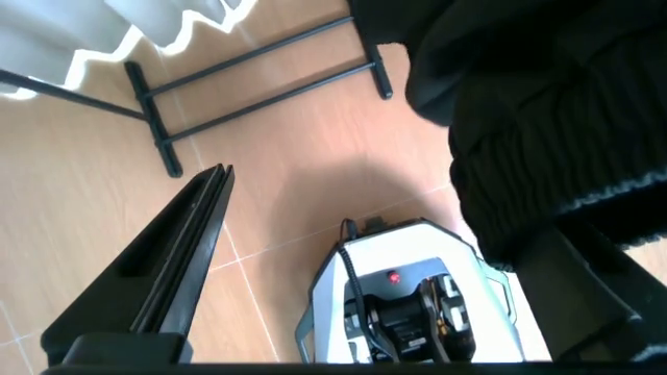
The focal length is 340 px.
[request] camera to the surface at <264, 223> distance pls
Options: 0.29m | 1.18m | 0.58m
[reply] 1.18m
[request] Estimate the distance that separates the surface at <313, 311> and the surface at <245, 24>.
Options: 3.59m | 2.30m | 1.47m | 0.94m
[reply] 0.94m
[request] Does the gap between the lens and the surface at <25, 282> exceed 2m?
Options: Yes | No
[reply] No
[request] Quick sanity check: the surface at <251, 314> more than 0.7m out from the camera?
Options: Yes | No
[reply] Yes
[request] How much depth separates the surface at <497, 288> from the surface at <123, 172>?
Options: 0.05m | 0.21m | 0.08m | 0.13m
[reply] 0.21m
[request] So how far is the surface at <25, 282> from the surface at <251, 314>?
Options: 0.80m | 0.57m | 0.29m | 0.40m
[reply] 0.80m
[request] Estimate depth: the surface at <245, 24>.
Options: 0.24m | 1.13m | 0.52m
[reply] 1.13m
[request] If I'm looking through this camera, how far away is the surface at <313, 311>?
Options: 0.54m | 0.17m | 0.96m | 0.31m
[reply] 0.96m
